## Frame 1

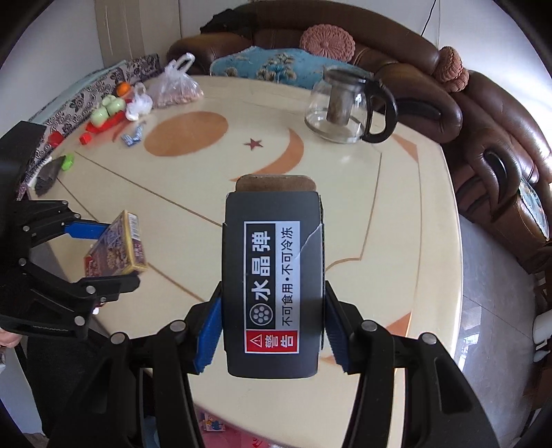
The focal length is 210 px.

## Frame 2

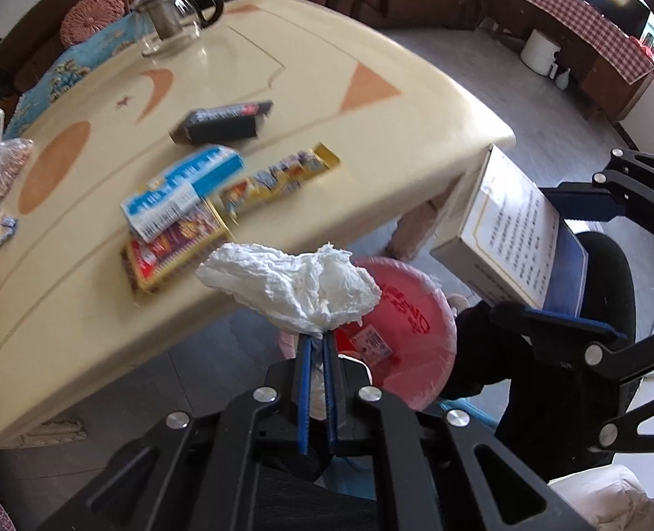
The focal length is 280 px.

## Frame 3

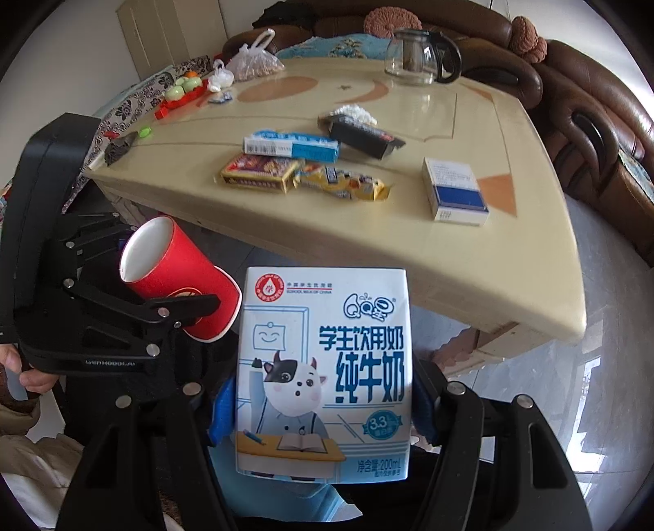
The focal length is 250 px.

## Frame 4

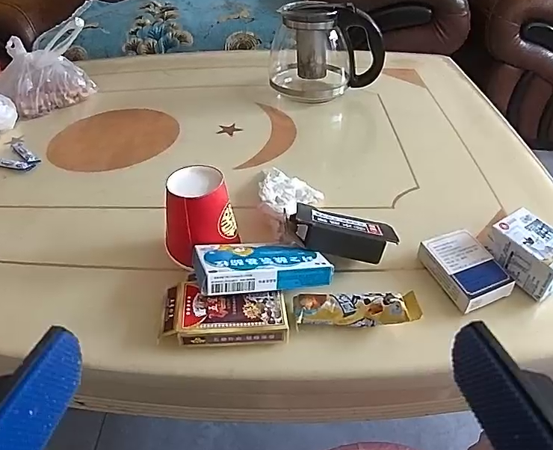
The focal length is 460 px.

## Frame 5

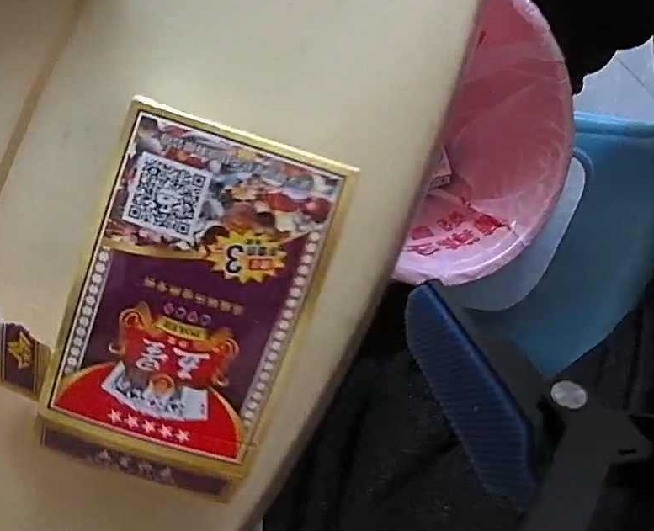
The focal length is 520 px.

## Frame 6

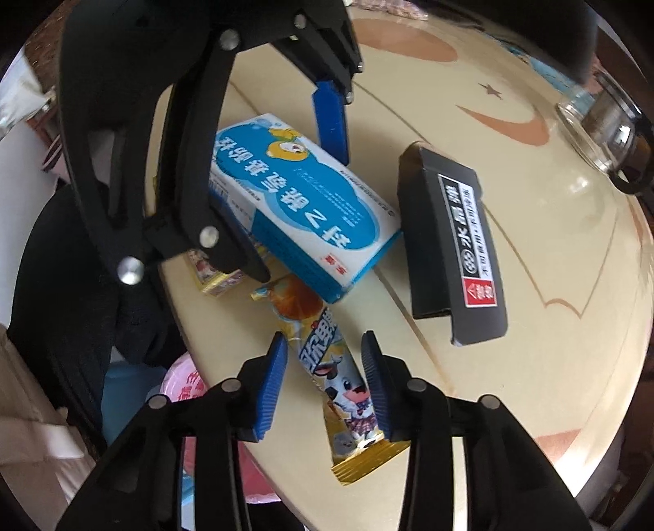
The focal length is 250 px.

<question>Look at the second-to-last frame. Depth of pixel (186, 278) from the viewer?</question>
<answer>12.0 centimetres.</answer>
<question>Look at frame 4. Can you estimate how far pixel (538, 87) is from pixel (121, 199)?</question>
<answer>143.1 centimetres.</answer>
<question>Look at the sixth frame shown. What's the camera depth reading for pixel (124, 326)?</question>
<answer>26.5 centimetres.</answer>
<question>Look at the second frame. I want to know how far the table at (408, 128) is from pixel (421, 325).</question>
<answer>34.0 centimetres.</answer>
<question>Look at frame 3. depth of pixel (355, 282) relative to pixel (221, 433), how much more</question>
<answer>2.4 centimetres.</answer>
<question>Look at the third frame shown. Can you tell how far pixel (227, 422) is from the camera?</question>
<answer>7.2 centimetres.</answer>
